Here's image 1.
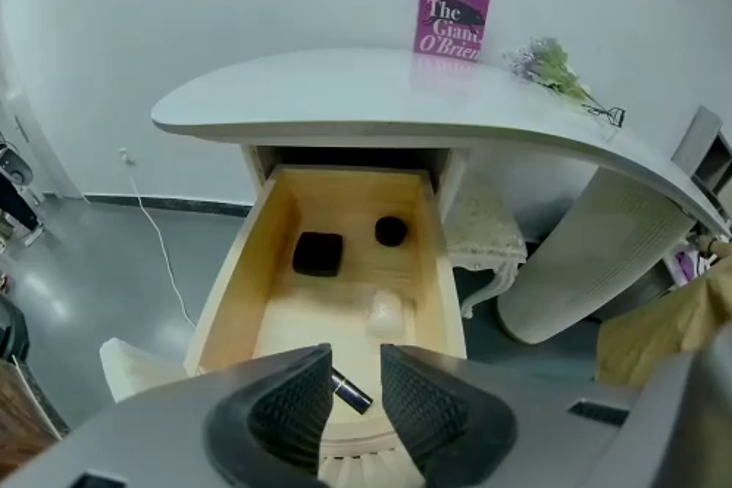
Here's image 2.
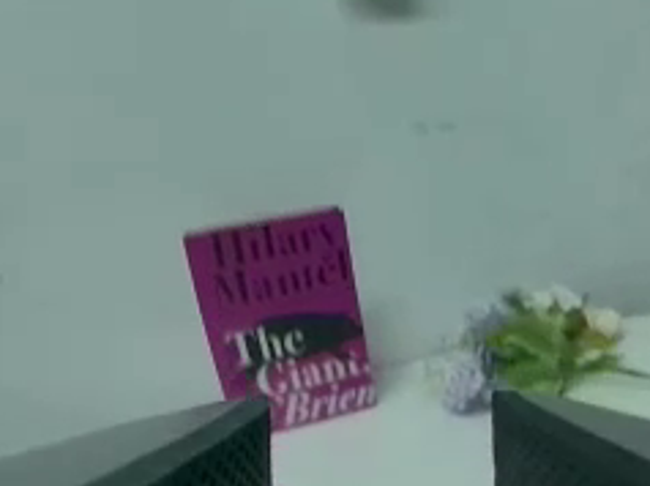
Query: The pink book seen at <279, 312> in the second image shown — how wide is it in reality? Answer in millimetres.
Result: From the image, the width of the pink book seen at <279, 312> in the second image shown is estimated at 160 mm.
